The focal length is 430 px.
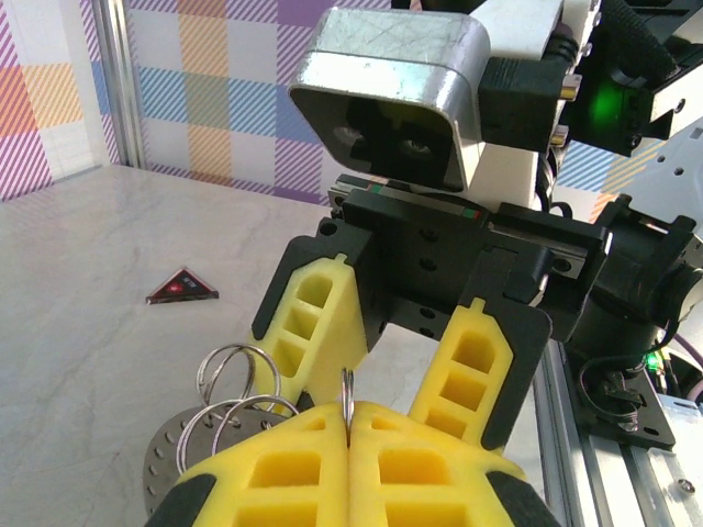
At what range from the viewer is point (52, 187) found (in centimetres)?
65.8

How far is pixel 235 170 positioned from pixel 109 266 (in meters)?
0.37

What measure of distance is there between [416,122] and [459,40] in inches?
0.68

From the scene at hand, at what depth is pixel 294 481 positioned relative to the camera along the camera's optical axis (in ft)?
0.24

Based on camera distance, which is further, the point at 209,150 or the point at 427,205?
the point at 209,150

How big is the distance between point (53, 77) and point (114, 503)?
0.67 metres

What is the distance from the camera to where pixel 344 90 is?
92mm

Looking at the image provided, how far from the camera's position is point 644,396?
0.37 metres

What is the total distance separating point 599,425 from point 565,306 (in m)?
0.26

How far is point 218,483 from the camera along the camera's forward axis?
0.06m

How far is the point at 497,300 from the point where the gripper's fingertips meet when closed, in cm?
5.7

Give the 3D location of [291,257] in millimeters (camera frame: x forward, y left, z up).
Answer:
(146, 18, 3)

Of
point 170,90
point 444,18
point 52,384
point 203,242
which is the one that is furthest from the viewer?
point 170,90

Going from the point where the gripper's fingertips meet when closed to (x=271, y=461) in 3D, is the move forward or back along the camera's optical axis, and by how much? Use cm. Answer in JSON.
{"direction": "back", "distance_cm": 2.1}

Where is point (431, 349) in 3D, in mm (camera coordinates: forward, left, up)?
(410, -82, -81)

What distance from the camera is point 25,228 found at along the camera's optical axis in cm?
53.9

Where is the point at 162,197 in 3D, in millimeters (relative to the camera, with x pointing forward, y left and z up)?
(664, 283, 105)

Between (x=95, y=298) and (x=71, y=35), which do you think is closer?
(x=95, y=298)

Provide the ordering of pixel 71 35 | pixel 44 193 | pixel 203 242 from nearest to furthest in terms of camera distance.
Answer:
pixel 203 242 < pixel 44 193 < pixel 71 35

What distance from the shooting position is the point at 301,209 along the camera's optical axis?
2.218 ft

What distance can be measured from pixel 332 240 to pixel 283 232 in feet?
1.51

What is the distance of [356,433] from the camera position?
76mm

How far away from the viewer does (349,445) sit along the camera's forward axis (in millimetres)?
72

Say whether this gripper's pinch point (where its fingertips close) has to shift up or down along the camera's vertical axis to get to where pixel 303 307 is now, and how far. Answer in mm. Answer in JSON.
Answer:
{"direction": "up", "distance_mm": 21}

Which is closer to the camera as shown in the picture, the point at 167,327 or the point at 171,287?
the point at 167,327

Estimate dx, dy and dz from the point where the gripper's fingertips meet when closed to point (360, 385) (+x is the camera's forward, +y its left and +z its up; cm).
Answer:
(26.9, -1.2, -6.6)

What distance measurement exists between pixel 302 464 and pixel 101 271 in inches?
18.79
